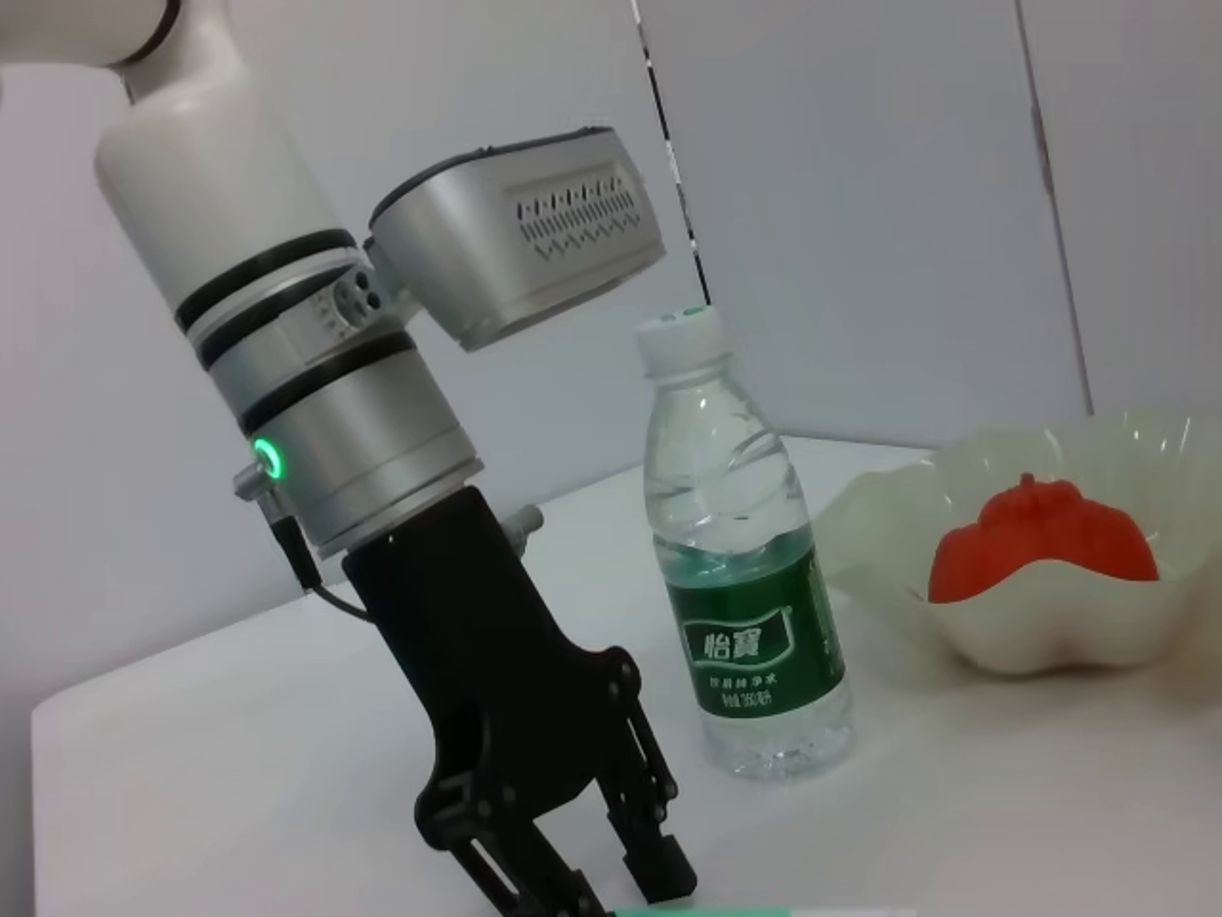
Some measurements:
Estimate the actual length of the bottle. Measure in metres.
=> roughly 0.177 metres
